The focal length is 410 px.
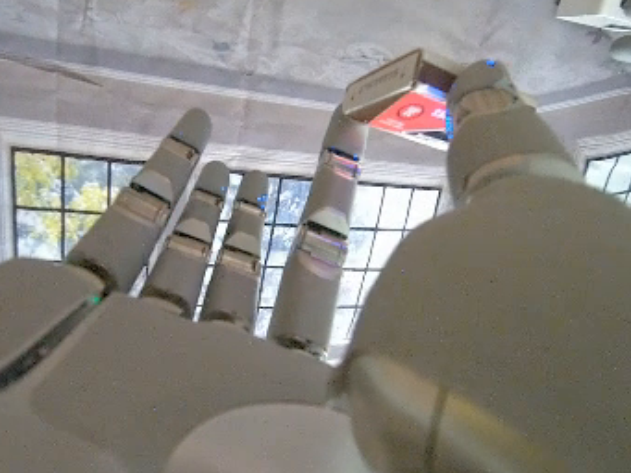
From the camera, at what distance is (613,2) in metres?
0.670

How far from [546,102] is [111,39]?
2.305 feet

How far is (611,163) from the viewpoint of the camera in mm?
888

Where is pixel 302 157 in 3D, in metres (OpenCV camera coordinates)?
(-0.022, -0.103, 0.581)

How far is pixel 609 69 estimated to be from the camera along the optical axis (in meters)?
0.802

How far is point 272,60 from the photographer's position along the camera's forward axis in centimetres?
52.3

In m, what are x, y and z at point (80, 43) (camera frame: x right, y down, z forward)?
(-0.265, -0.201, 0.425)

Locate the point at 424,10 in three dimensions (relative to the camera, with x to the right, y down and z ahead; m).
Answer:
(0.148, -0.295, 0.605)

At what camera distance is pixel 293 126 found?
1.839 feet

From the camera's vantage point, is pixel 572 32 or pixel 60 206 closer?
pixel 60 206

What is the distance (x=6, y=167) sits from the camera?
431mm

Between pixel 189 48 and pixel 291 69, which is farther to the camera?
pixel 291 69

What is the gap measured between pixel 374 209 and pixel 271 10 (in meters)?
0.308

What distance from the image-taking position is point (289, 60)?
1.745ft

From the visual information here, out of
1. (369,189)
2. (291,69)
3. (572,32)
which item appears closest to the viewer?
(291,69)

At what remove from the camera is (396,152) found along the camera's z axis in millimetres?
644

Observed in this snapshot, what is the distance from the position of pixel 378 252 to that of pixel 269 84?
0.311 m

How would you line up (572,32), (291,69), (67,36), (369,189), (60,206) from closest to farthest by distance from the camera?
(67,36)
(60,206)
(291,69)
(369,189)
(572,32)

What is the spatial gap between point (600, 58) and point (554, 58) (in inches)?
4.02

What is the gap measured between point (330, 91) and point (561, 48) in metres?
0.430

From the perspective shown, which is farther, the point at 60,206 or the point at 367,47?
the point at 367,47

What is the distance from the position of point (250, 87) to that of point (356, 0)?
6.96 inches

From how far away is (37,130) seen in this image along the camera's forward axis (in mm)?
432
